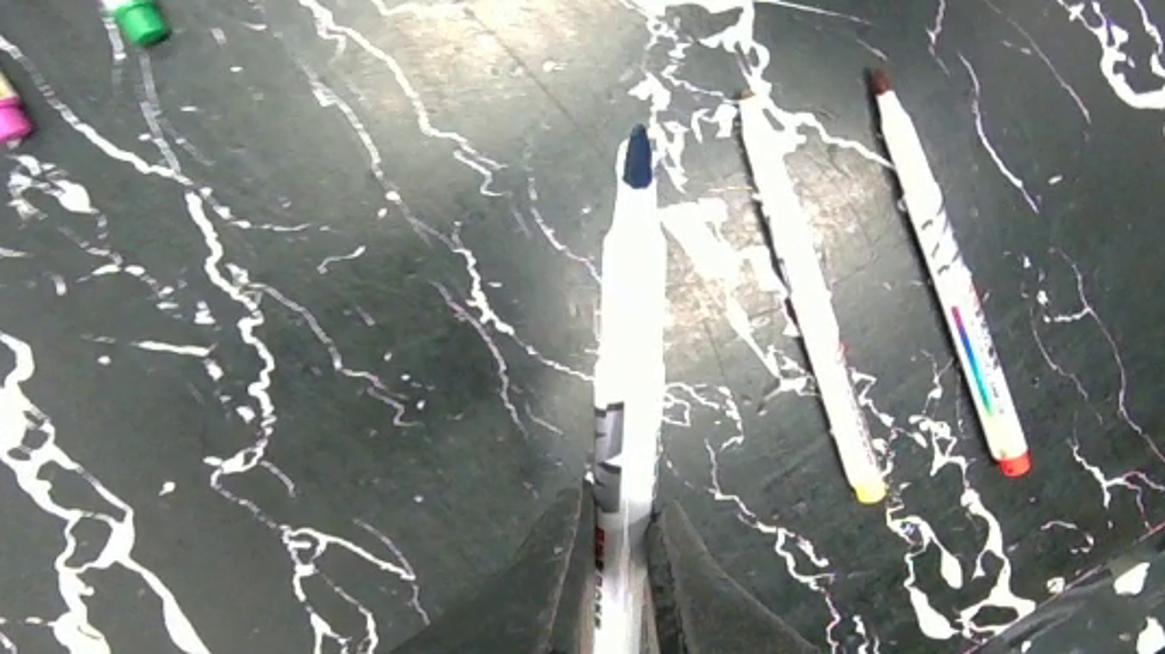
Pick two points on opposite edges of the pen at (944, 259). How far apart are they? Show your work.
True size ≈ 13.2 cm
Endpoints: (880, 73), (1018, 473)
Size in pixels = √((1018 - 880)² + (473 - 73)²) = 423 px
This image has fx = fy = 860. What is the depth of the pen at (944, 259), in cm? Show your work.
Depth = focal length × true size / size in pixels = 860 × 13.2 / 423 = 26.8 cm
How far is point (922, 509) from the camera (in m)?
0.28
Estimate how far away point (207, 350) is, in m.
0.23
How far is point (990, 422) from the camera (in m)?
0.27
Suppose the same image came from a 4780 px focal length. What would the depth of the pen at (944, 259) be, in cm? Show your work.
Depth = focal length × true size / size in pixels = 4780 × 13.2 / 423 = 149.2 cm
